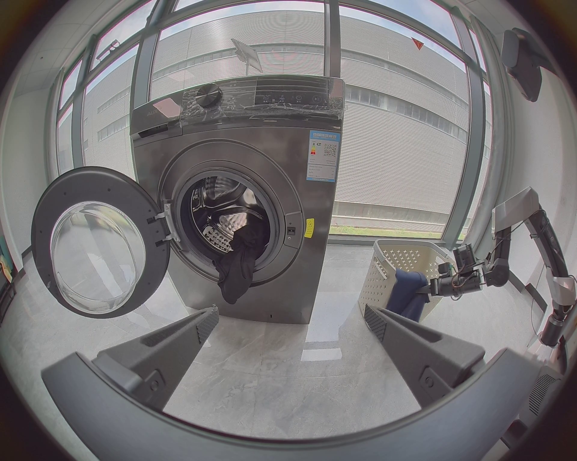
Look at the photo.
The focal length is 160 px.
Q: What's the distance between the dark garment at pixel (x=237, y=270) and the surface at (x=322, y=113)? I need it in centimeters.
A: 46.3 centimetres
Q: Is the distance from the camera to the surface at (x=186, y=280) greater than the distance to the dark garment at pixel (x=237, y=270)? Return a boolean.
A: True
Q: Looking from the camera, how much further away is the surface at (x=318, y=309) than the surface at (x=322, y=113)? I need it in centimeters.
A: 43.1 centimetres
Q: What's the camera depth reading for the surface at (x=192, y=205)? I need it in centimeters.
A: 46.6 centimetres
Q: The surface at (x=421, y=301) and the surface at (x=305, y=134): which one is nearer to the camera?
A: The surface at (x=305, y=134)
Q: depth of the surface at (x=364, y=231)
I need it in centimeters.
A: 127.9 centimetres
